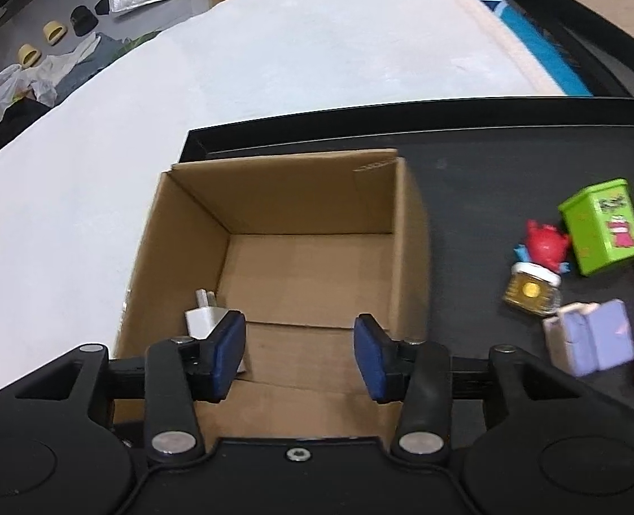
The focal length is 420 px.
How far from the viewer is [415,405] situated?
0.071m

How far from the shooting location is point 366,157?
0.751ft

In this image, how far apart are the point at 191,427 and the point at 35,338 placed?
43.6cm

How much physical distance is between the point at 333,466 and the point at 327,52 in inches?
16.82

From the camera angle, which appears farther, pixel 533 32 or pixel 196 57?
pixel 196 57

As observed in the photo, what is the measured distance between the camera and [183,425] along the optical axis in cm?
6.3

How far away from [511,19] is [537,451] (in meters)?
0.447

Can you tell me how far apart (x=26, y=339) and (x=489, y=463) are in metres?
0.489

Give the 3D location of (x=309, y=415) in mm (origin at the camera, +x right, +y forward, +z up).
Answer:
(-5, 274, -108)

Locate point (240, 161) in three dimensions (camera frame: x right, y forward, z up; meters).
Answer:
(-0.048, 0.257, 0.060)

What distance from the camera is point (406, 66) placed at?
0.371m

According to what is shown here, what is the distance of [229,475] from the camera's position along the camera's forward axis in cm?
5.3

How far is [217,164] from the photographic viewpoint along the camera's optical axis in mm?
262

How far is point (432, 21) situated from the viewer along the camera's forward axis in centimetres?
37.9

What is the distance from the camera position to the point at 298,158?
245 mm

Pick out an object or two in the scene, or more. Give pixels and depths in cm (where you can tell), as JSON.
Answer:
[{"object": "open cardboard box", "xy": [315, 254], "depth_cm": 31.9}, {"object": "white charger", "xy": [205, 319]}, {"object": "green box", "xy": [602, 225], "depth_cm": 22.6}, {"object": "white bed", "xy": [287, 34], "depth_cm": 43.2}, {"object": "lilac block", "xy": [591, 345], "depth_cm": 21.2}, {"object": "black tray", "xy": [513, 142], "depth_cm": 31.2}]

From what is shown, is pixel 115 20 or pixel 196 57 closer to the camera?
pixel 196 57

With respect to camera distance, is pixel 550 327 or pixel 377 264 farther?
pixel 377 264
